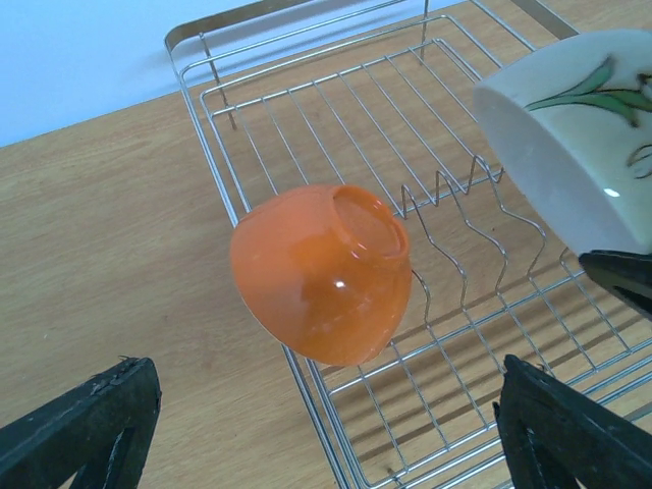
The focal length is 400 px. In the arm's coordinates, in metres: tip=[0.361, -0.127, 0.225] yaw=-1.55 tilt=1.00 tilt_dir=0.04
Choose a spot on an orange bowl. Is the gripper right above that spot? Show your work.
Orange bowl: at (320, 254)
Where the gripper would land: (336, 448)
Error right in the image: about -0.005 m
Error up in the image: about 0.077 m
Image right, in the arm's axes = (cos(yaw), sin(yaw)) = (cos(-1.55), sin(-1.55)) = (0.021, -1.000)
Image up, in the arm's axes = (-sin(yaw), cos(yaw)) = (1.000, 0.021)
Move = error right * image right + error up * image up = -0.005 * (0.021, -1.000) + 0.077 * (1.000, 0.021) = (0.077, 0.007) m
New position = tip + move = (0.361, -0.127) + (0.077, 0.007) = (0.438, -0.120) m
Length of the move = sqrt(0.077^2 + 0.007^2) = 0.077 m
Lined up (within 0.02 m)? 0.077 >= 0.02, so no
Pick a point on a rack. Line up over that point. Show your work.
Rack: at (374, 116)
Where the gripper would land: (336, 448)
Error right in the image: about 0.044 m
Error up in the image: about 0.322 m
Image right, in the arm's axes = (cos(yaw), sin(yaw)) = (cos(-1.55), sin(-1.55)) = (0.021, -1.000)
Image up, in the arm's axes = (-sin(yaw), cos(yaw)) = (1.000, 0.021)
Move = error right * image right + error up * image up = 0.044 * (0.021, -1.000) + 0.322 * (1.000, 0.021) = (0.323, -0.037) m
New position = tip + move = (0.361, -0.127) + (0.323, -0.037) = (0.684, -0.164) m
Length of the move = sqrt(0.323^2 + (-0.037)^2) = 0.325 m
Already lined up (within 0.02 m)? 0.325 >= 0.02, so no
